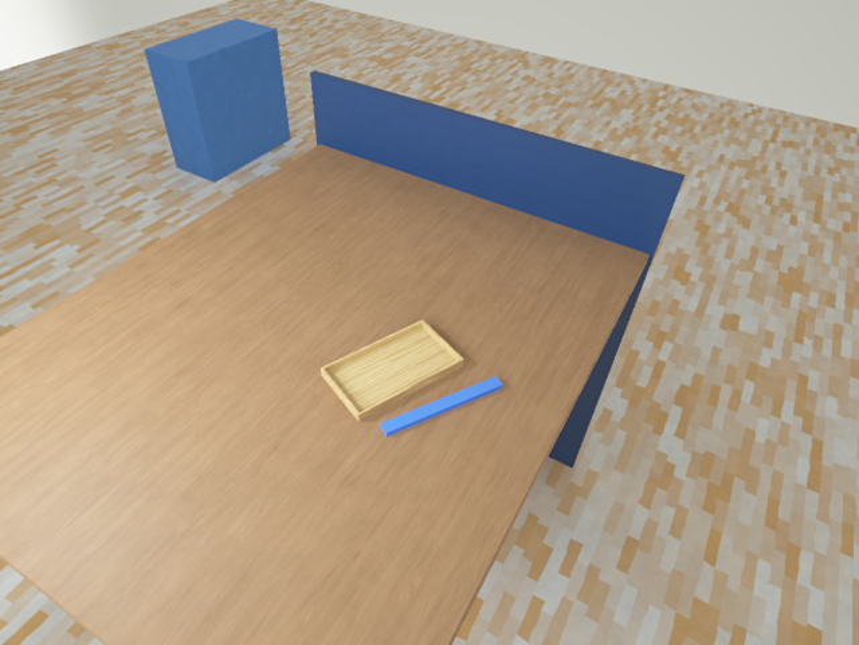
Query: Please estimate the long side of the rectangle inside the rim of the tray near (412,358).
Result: 222 mm
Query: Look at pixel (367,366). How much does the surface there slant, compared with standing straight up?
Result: 90°
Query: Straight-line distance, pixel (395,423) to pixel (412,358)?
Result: 163 mm
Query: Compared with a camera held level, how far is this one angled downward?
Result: 43°
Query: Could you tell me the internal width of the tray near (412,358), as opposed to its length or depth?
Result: 122 mm
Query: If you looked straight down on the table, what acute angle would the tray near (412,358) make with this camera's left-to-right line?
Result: 37°
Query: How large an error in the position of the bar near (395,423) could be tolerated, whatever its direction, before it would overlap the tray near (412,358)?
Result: 30 mm
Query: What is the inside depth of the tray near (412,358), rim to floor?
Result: 16 mm
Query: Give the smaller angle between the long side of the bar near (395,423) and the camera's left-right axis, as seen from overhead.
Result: 29°
